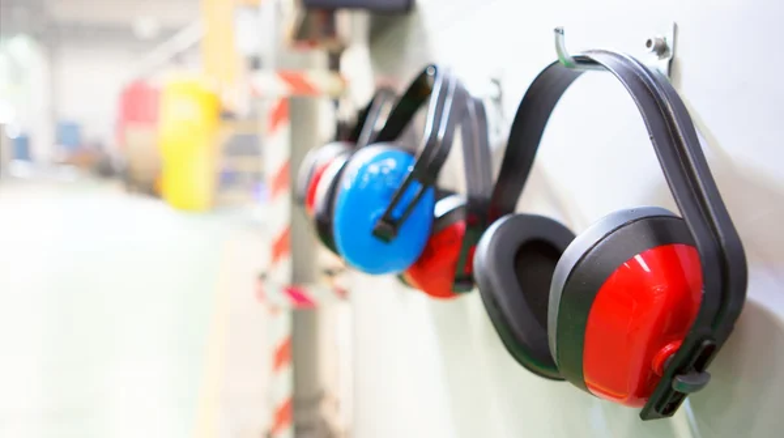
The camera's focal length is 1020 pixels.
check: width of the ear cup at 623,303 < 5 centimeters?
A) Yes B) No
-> B) No
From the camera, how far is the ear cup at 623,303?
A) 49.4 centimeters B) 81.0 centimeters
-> A) 49.4 centimeters
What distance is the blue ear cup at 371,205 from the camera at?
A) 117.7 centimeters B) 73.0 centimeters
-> B) 73.0 centimeters
